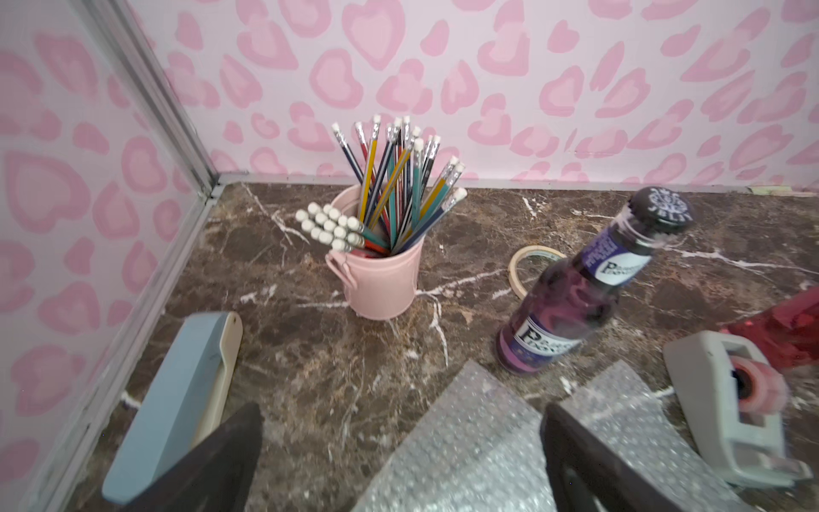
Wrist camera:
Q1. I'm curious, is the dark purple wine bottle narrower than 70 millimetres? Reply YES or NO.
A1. YES

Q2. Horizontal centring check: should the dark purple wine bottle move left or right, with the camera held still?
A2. left

